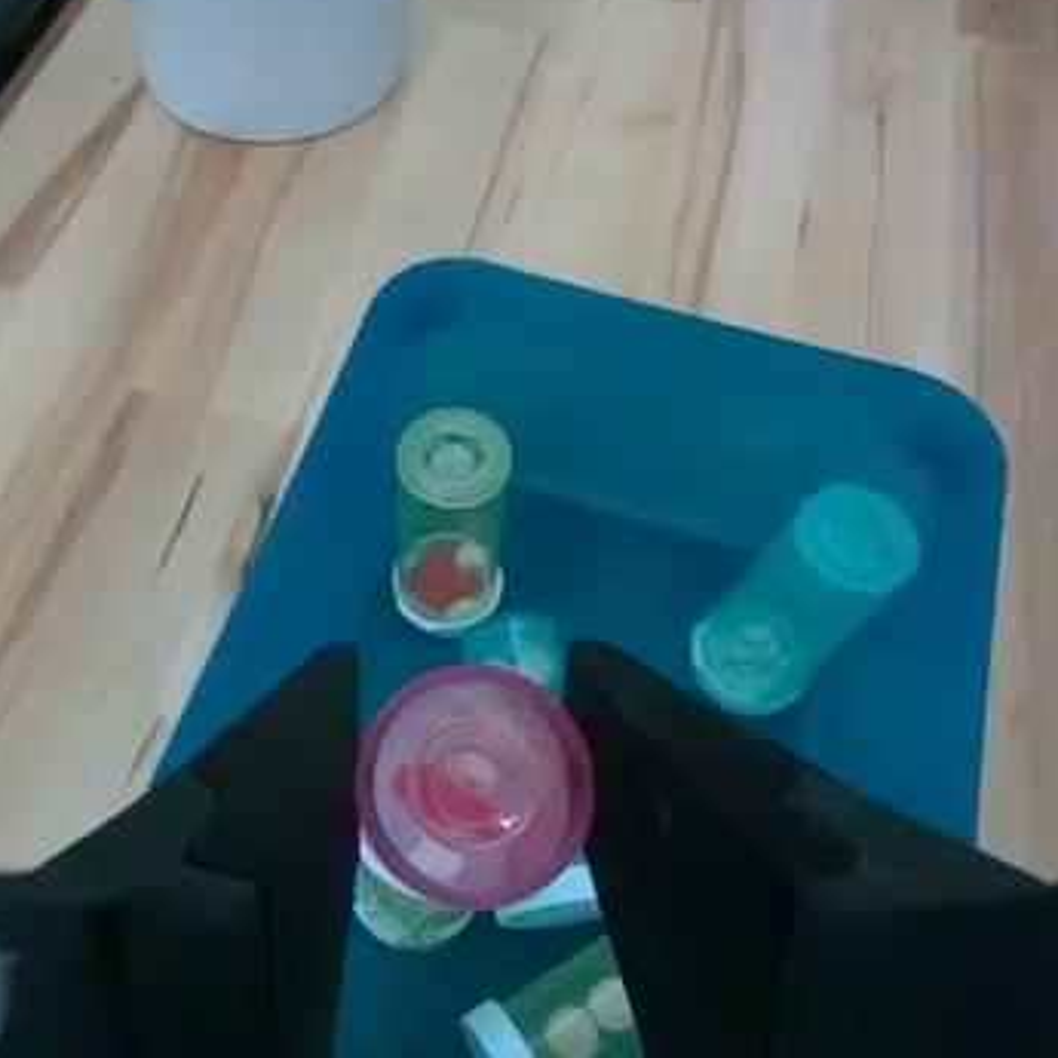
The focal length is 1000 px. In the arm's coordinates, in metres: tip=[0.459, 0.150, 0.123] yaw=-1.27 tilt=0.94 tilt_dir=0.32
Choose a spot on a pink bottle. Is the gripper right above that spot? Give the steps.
Pink bottle: at (476, 783)
Going straight down, the gripper lands at: (477, 689)
Offset right in the image ≈ -0.001 m
Offset up in the image ≈ -0.014 m
Image right, in the arm's axes = (cos(yaw), sin(yaw)) = (cos(-1.27), sin(-1.27)) = (0.296, -0.955)
Image up, in the arm's axes = (-sin(yaw), cos(yaw)) = (0.955, 0.296)
Move = offset right × image right + offset up × image up = -0.001 × (0.296, -0.955) + (-0.014) × (0.955, 0.296) = (-0.014, -0.003) m
Target = tip + move = (0.459, 0.150) + (-0.014, -0.003) = (0.445, 0.147) m
Length of the move = √((-0.014)² + (-0.003)²) = 0.014 m
Lined up (within 0.02 m)? 0.014 < 0.02, so yes
